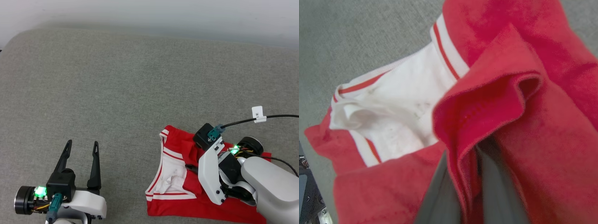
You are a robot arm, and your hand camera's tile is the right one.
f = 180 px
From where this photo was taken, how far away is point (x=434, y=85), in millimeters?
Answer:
Roughly 112mm from the viewpoint.
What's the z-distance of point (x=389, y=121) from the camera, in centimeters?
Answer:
Close to 11.7cm.
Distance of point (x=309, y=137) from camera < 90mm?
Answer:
No.
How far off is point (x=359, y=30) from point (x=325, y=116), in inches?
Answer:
Estimated: 2.8in.
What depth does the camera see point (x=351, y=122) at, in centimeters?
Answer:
Somewhere near 12.3cm.
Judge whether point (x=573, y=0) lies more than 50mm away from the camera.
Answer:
Yes.
